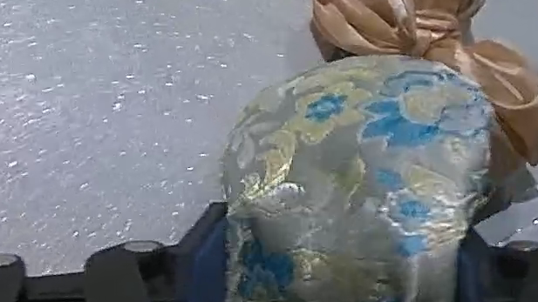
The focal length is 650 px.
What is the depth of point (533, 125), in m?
0.197
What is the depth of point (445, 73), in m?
0.158
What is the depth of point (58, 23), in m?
0.185
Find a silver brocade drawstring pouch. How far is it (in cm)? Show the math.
Location: (357, 169)
Edges: (228, 222), (469, 226)
Span in pixels = √((469 − 228)² + (226 − 222)²) = 241 px
Real span ≈ 4.9 cm
Depth = focal length × real span ÷ span in pixels = 650 × 4.9 ÷ 241 = 13.2 cm
